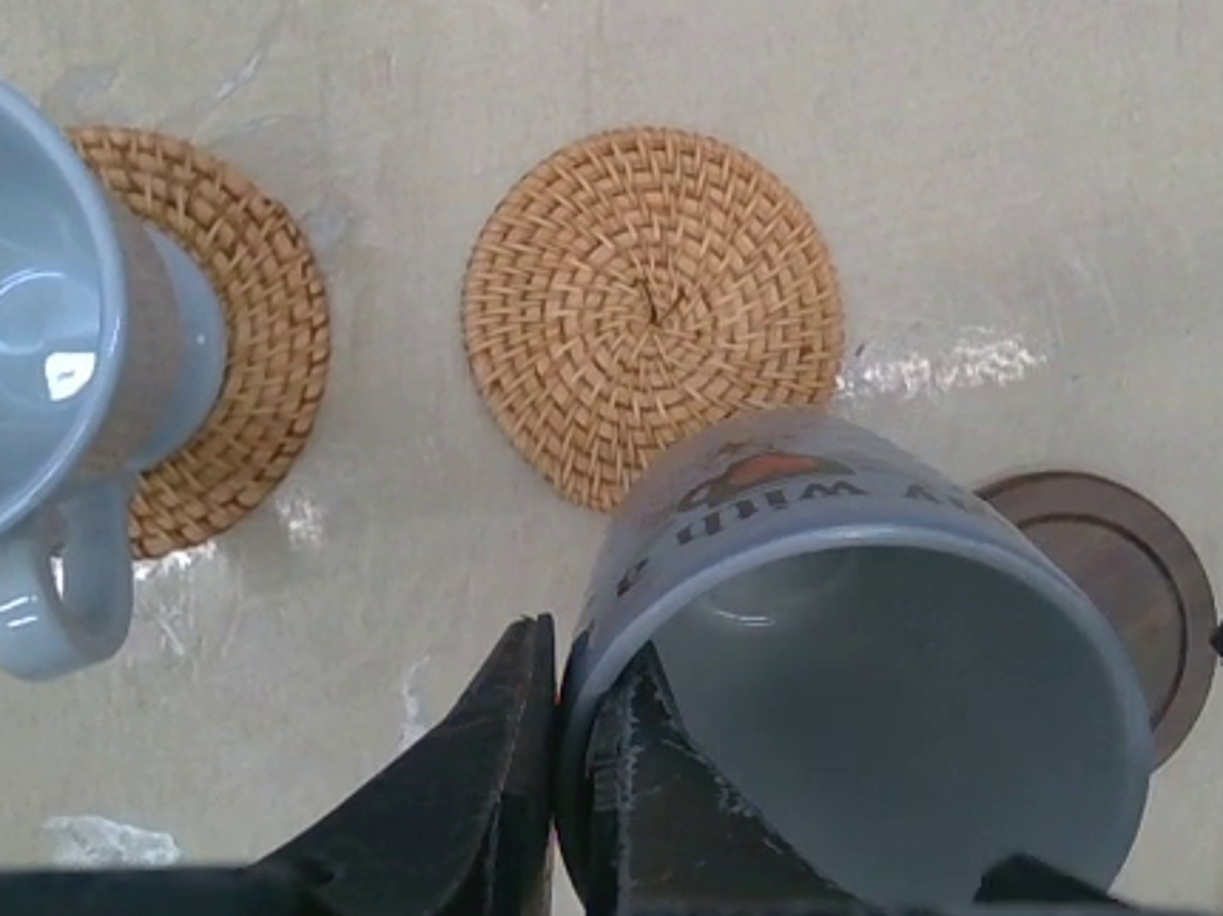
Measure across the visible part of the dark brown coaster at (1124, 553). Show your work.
Physical span ≈ 7.6 cm
Opposite edges: (1055, 472), (1205, 704)
Span in pixels = √((1205 - 1055)² + (704 - 472)²) = 276 px
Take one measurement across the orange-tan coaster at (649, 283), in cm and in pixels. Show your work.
Physical span ≈ 9.6 cm
Opposite edges: (476, 383), (808, 219)
Span in pixels = √((808 - 476)² + (383 - 219)²) = 370 px
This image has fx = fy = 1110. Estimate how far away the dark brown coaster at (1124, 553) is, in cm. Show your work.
Depth = focal length · physical span / span in pixels = 1110 · 7.6 / 276 = 30.6 cm
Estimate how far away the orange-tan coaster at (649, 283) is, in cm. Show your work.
Depth = focal length · physical span / span in pixels = 1110 · 9.6 / 370 = 28.8 cm
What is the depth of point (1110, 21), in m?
0.30
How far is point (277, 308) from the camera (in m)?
0.28
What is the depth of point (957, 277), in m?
0.30
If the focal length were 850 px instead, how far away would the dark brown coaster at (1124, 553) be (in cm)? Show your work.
Depth = focal length · physical span / span in pixels = 850 · 7.6 / 276 = 23.4 cm
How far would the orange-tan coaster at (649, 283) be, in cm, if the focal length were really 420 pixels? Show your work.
Depth = focal length · physical span / span in pixels = 420 · 9.6 / 370 = 10.9 cm
